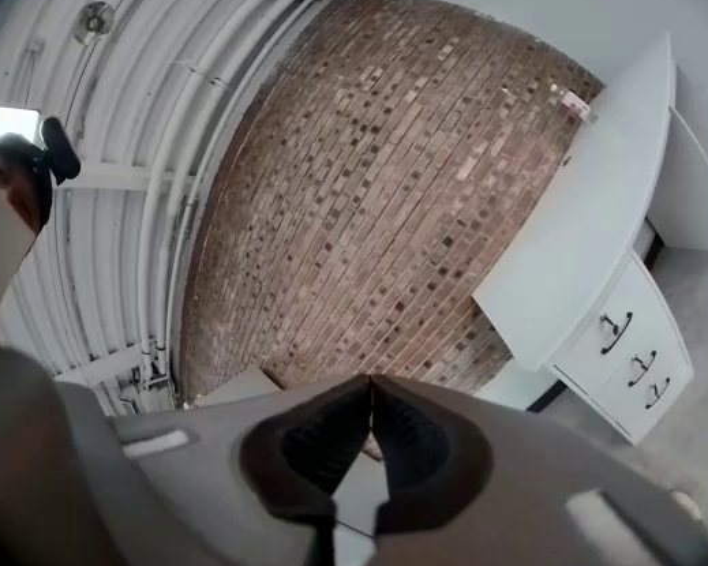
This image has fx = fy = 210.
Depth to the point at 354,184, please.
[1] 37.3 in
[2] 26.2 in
[1]
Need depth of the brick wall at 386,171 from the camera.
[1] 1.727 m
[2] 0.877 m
[2]
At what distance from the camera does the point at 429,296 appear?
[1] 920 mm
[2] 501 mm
[1]
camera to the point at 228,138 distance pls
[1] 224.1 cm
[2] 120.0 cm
[2]
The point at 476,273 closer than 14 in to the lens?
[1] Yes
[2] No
[2]
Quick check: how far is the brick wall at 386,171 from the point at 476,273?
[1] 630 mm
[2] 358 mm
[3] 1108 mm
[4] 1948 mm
[1]
